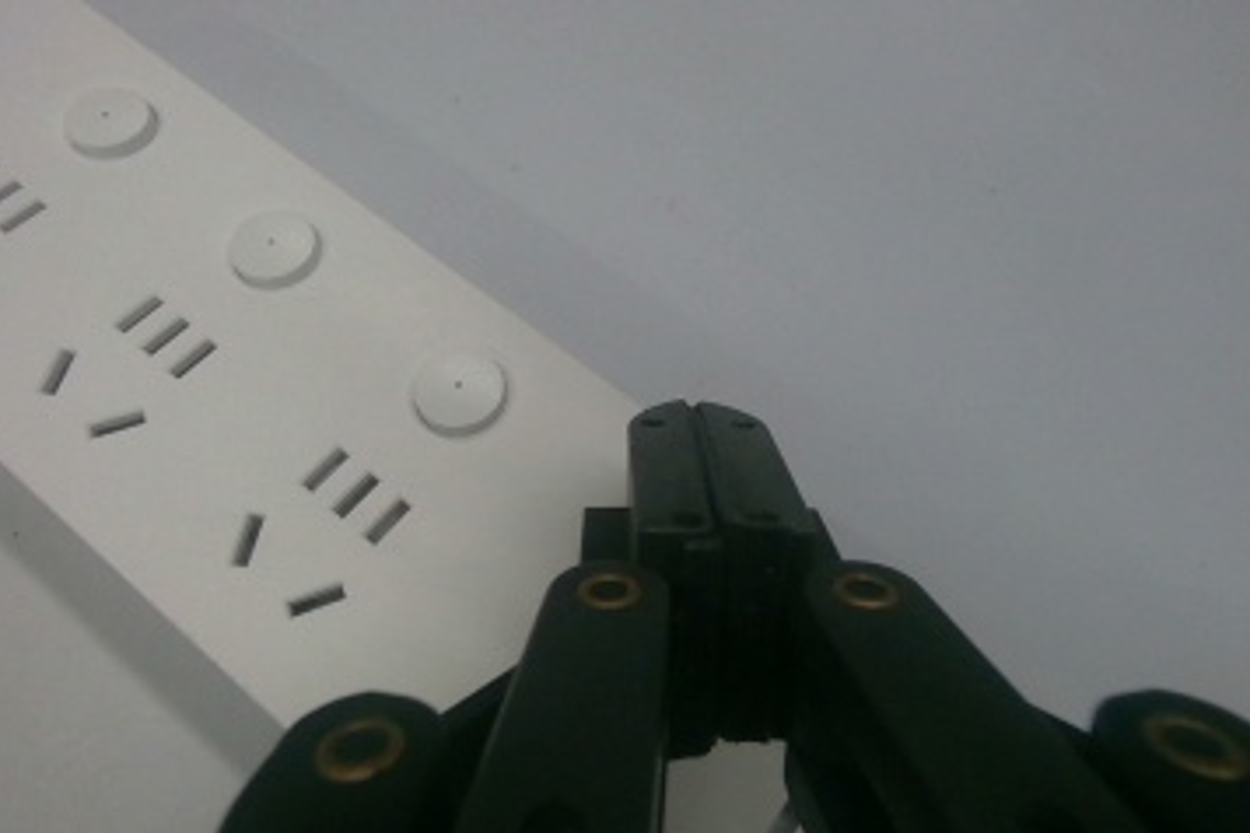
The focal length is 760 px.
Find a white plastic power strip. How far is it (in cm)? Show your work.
Position in the image: (306, 435)
Endpoints: (68, 523), (317, 181)
Size in pixels = sqrt((317 - 68)^2 + (523 - 181)^2) = 423 px
Actual size: about 6.7 cm
Distance from the camera = focal length * actual size / size in pixels = 760 * 6.7 / 423 = 12.0 cm
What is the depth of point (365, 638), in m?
0.102
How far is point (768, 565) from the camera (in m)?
0.074
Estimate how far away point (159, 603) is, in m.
0.103
